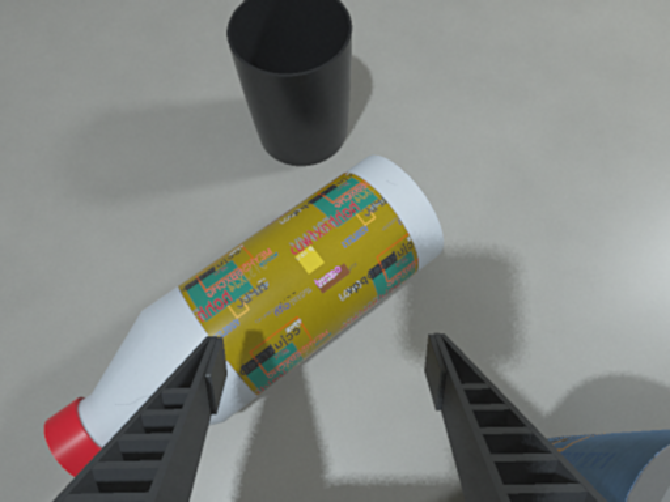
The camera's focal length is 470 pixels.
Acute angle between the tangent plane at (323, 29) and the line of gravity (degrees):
1 deg
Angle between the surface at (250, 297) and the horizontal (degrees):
7 deg
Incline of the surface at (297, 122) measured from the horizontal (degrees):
89 deg
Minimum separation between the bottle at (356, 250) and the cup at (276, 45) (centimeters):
3.0 centimeters
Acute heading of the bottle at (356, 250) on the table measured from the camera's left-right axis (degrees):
38 deg
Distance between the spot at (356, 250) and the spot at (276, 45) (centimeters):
13.6 centimeters
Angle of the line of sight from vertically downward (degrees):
23 deg
